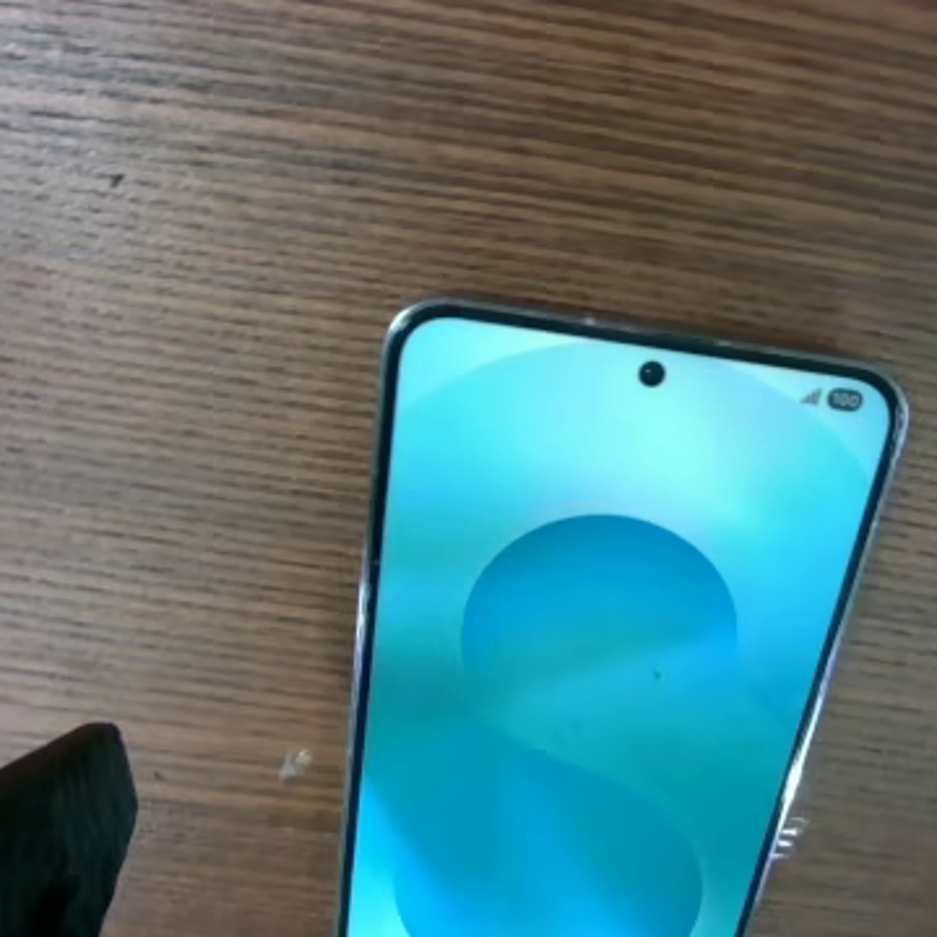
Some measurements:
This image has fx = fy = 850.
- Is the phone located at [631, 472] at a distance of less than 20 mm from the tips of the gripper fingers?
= No.
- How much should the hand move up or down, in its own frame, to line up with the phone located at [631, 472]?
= 21 mm up.
